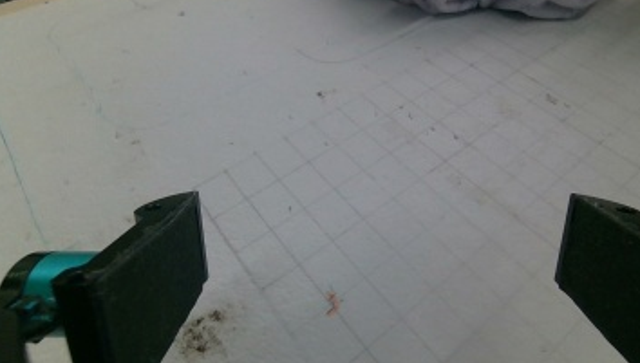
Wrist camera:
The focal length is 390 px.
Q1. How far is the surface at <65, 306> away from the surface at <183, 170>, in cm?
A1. 16.3 centimetres

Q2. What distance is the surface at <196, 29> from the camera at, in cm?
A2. 30.9 centimetres

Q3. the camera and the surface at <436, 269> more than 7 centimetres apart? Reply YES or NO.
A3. YES

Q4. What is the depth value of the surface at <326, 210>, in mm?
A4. 196 millimetres

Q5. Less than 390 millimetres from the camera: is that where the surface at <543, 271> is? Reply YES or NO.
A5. YES

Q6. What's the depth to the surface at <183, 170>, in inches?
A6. 8.6 inches

